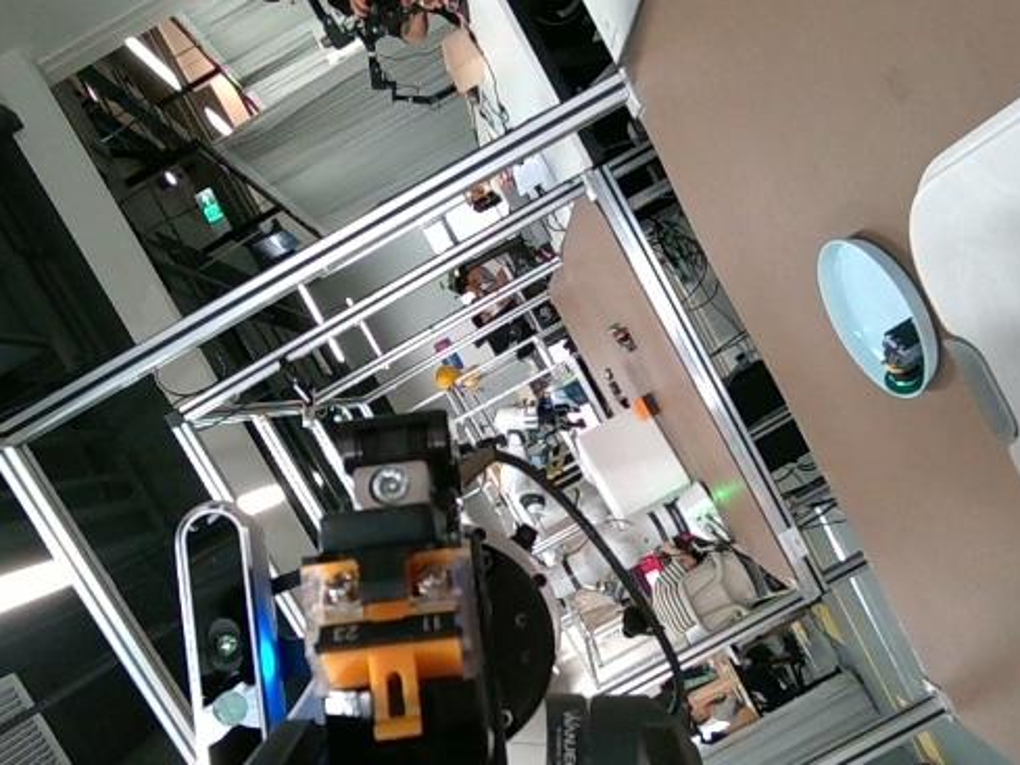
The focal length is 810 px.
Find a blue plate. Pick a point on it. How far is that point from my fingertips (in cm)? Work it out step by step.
Where the fingertips would meet: pixel (481, 762), depth: about 16.4 cm
Blue plate: pixel (879, 299), depth: about 81.0 cm
Forward = object depth - fingertip depth = 81.0 - 16.4 = 64.6 cm
Right of the fingertips: about 35.7 cm
Down from the fingertips: about -23.1 cm
Total distance = sqrt(forward^2 + right^2 + down^2) = sqrt(64.6^2 + 35.7^2 + (-23.1)^2) = 77.3 cm
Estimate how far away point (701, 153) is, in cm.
110.4
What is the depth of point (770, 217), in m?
1.001
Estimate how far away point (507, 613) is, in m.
0.290
